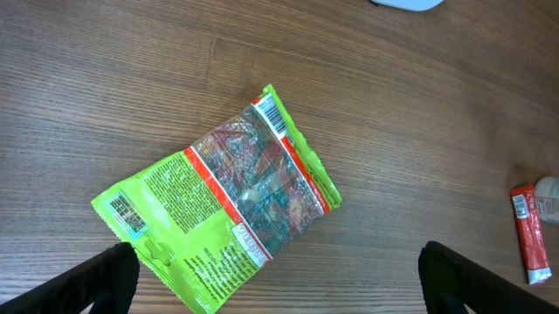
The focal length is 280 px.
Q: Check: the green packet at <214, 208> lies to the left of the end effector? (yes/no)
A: yes
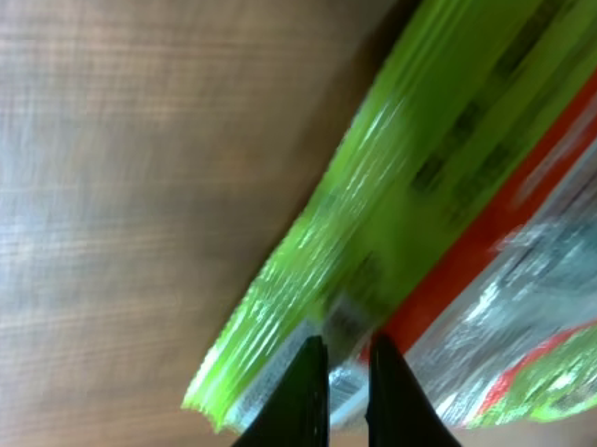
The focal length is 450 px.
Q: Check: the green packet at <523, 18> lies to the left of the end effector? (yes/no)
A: no
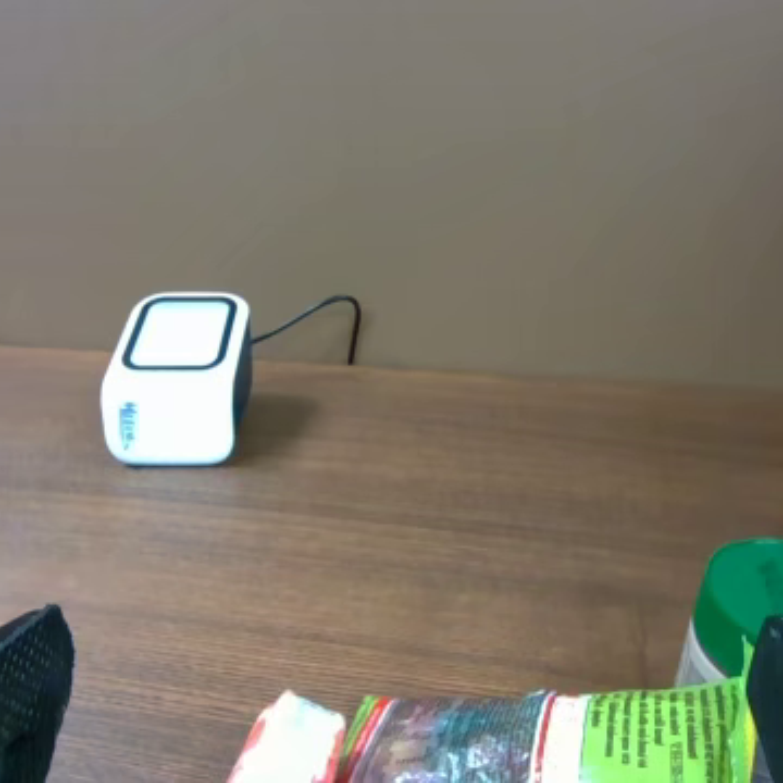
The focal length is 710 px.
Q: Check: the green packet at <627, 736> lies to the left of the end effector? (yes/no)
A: no
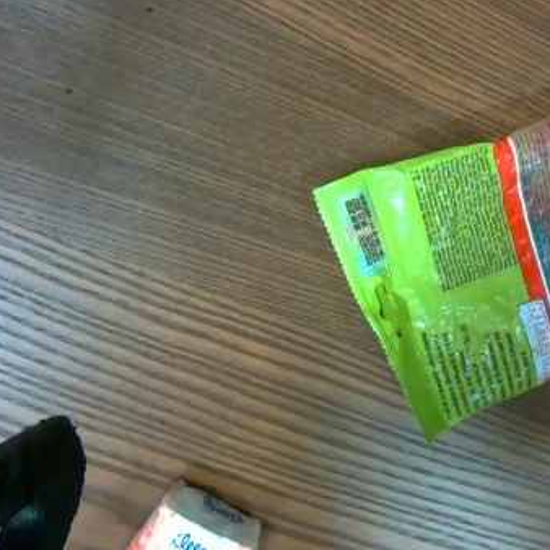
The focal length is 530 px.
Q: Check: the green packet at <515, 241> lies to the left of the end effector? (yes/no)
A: no
